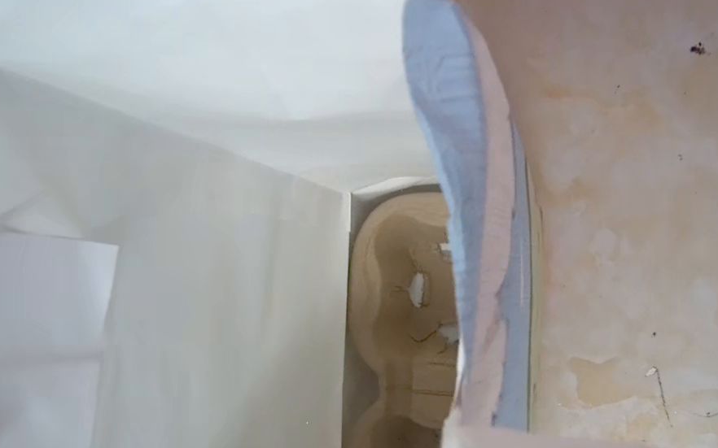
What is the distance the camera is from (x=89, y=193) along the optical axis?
0.16 m

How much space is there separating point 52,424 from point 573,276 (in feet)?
0.89

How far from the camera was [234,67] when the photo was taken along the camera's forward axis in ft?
0.47

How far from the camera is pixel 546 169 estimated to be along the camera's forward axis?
1.090ft

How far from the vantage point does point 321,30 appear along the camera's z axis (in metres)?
0.12

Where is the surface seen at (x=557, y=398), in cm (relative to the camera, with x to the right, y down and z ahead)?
(12.3, 10.2, 31.6)

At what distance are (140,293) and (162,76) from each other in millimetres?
63

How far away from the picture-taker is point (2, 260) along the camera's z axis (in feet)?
0.47

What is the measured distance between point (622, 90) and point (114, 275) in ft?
0.95

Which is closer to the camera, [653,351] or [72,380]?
[72,380]

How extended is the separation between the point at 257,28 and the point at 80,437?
11.2 centimetres

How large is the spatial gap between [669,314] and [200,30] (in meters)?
0.29

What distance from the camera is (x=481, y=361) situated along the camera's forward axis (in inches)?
3.69

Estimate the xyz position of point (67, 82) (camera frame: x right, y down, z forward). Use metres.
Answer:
(-0.067, -0.030, 0.148)

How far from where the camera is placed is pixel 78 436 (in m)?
0.16

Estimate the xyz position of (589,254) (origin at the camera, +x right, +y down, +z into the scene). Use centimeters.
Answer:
(14.2, 1.7, 31.8)

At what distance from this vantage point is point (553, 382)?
1.043 ft

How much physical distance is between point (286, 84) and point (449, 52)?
6.6cm

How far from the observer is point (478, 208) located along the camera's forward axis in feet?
0.30
